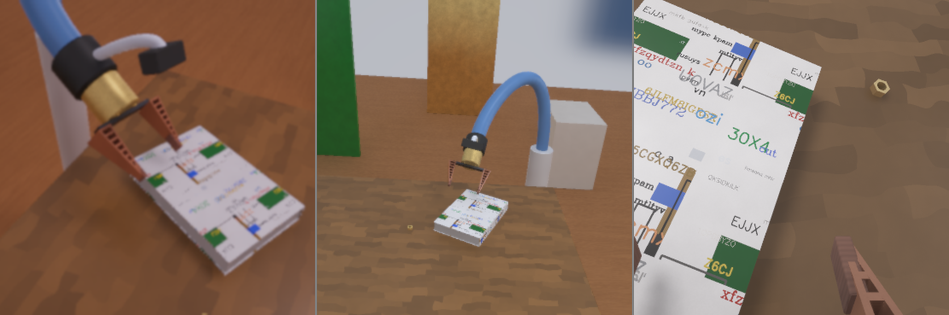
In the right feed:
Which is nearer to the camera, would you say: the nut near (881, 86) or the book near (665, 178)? The book is closest.
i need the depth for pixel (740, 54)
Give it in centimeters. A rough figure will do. 19 centimeters or so.
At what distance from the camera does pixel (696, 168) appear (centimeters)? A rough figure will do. Pixel (696, 168) sits about 16 centimeters away.
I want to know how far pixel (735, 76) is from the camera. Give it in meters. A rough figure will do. 0.19 meters.
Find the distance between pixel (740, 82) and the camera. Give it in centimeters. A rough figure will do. Maybe 19 centimeters.
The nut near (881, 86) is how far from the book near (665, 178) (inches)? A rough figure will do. It comes to 8 inches.
